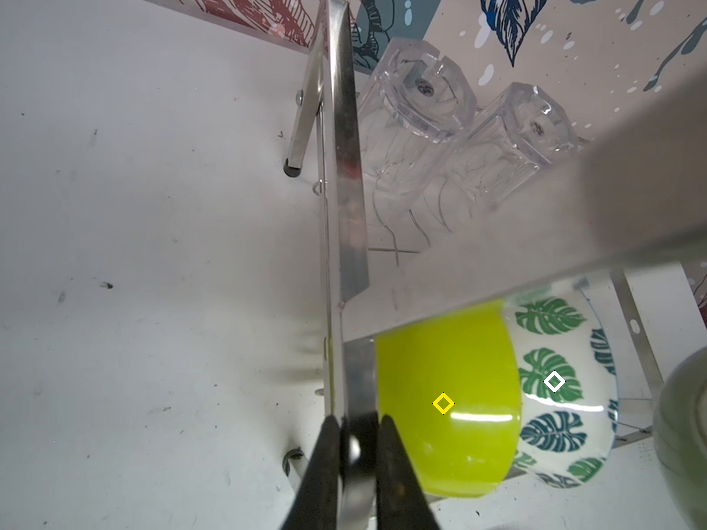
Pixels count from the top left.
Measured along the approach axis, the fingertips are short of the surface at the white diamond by 28 millimetres.
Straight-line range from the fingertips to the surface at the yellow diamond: 39 millimetres.
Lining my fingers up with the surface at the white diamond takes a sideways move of 84 millimetres right.
